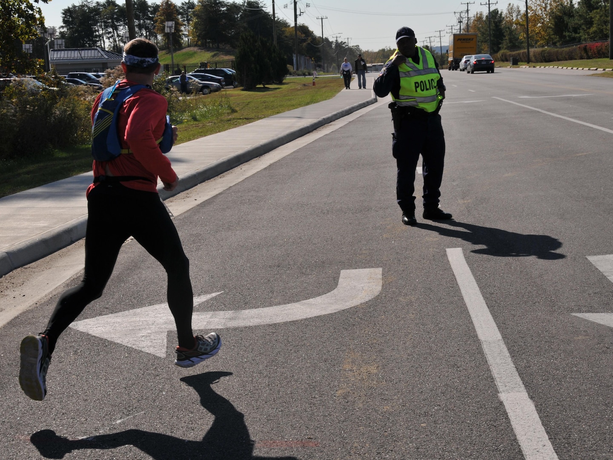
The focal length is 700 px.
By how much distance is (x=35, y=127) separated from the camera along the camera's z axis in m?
14.1

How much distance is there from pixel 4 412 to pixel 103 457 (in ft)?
2.68

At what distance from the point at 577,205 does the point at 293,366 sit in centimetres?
481

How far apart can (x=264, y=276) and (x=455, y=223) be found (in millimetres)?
2417

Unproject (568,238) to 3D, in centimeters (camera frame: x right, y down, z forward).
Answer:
(237, 8, 637)

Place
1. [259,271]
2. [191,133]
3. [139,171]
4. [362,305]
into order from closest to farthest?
[139,171] < [362,305] < [259,271] < [191,133]

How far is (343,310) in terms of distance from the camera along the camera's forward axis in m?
4.88

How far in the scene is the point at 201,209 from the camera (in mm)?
8802

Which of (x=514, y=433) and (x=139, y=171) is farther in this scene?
(x=139, y=171)

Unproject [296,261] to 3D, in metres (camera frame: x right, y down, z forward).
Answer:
(-0.09, 0.28, 6.22)

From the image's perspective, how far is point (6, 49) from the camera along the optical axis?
52.1ft

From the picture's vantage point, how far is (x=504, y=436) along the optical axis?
10.3 feet

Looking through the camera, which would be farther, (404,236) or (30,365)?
(404,236)

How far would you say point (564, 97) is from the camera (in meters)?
22.9

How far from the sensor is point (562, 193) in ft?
27.2

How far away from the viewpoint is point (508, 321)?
14.7 feet

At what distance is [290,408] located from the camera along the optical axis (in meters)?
3.53

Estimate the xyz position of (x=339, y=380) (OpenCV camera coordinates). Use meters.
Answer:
(0.18, 0.81, 3.79)

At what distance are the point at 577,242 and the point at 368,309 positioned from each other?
242 centimetres

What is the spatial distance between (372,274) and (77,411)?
272cm

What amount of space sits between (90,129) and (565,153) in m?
11.2

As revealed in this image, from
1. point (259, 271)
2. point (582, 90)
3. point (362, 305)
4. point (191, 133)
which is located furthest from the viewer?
point (582, 90)

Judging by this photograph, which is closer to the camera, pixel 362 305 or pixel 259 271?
pixel 362 305
